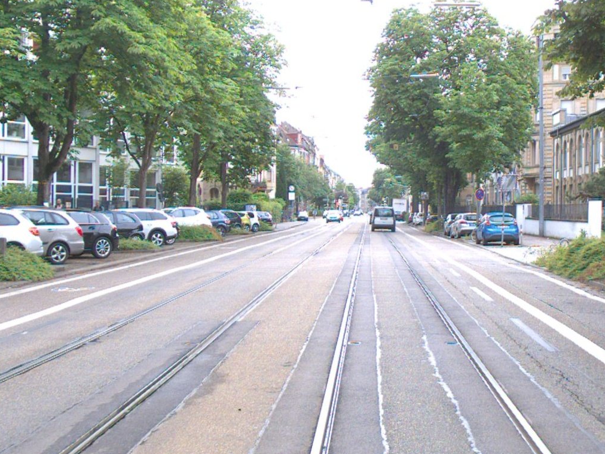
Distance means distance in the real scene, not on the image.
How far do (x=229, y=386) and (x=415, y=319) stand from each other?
18.4ft

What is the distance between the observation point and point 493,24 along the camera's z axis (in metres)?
69.1

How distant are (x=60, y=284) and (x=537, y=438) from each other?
16.3 m

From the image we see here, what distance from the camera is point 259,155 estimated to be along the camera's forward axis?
7419 centimetres

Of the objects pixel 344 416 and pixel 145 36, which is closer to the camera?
pixel 344 416

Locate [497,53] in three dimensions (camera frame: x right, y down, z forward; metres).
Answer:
(13.63, -11.60, 66.72)

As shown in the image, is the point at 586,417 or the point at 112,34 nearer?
the point at 586,417

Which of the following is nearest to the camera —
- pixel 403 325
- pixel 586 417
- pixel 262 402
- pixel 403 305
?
pixel 586 417

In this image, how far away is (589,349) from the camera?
10.9 metres

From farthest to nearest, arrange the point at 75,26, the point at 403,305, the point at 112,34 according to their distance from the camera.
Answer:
the point at 75,26 → the point at 112,34 → the point at 403,305

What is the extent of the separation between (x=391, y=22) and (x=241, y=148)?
1431 centimetres

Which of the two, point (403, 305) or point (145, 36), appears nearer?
point (403, 305)

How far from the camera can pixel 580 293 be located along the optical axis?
749 inches

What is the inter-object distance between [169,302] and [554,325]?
6667mm

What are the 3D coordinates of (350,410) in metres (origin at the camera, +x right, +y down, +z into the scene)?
(0.37, 1.36, 7.52)

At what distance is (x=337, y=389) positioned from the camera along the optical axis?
838 cm

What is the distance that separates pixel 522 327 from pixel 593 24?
10263 mm

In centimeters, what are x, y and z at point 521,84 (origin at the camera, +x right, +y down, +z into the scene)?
(1601, -996, 6972)

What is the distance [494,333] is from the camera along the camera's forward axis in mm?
12201

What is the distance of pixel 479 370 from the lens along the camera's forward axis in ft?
30.5

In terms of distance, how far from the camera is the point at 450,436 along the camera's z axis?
6.49m

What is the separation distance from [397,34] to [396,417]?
61.6 meters

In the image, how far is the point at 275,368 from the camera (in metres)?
9.58
